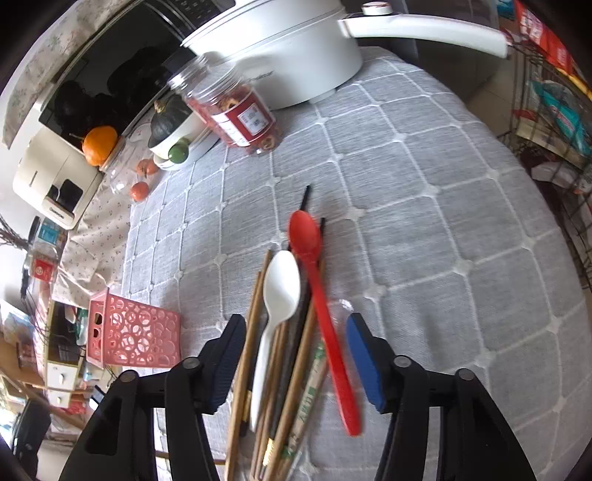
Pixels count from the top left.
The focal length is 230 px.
What's the depth of the white spoon @ (280, 291) in this frame in millimeters? A rough figure will do. Just the number. -> 175
Need depth of the spot at (293, 101) from the camera. Report lengths in millimeters. A rough figure will do. Just the number. -> 250
Distance of the red spoon @ (322, 296) from camera < 80mm? -> No.
What's the z-distance of the spot at (371, 176) from the camera in millimeters? A rough figure will do. Just the number. -> 191
How far is the spot at (272, 441) from where the picture was taken in millimeters? A rough figure will do. Just the number. -> 143
